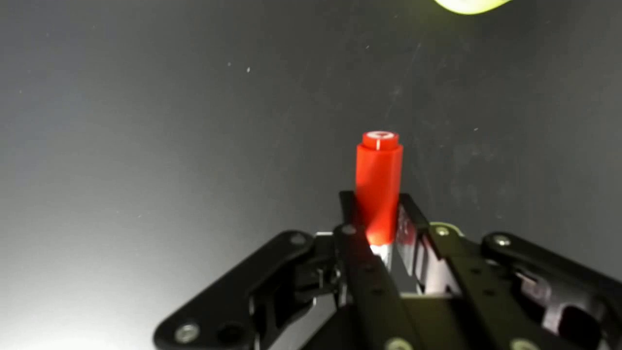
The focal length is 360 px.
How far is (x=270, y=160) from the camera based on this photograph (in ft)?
0.836

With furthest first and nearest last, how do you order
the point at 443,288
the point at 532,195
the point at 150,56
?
the point at 532,195 → the point at 150,56 → the point at 443,288

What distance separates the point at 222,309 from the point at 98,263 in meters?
0.205

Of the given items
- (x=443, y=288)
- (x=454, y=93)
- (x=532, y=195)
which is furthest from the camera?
(x=532, y=195)

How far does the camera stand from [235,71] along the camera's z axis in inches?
9.56

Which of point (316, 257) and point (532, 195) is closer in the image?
point (316, 257)

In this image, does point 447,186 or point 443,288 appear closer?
point 443,288

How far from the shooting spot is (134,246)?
25.0 centimetres

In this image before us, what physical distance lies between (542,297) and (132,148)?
0.785 ft

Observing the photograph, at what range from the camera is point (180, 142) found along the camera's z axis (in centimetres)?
24.5

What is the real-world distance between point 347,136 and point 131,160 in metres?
0.150

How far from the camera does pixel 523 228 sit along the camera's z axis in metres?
0.290

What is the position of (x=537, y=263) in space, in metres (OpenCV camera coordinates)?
(0.068, 0.026, 0.108)

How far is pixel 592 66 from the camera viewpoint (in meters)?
0.279

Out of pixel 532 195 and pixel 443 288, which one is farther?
pixel 532 195

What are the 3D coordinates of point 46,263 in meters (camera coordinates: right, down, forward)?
(-0.182, 0.059, 0.243)

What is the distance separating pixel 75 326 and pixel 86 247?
5.9cm

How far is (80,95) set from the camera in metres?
0.232

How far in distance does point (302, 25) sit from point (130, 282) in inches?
8.52

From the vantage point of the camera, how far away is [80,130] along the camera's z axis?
0.770 ft

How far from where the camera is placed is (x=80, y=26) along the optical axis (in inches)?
8.90

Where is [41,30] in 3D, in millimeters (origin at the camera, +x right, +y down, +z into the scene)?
(-170, -92, 224)

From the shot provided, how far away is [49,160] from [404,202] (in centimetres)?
22.8
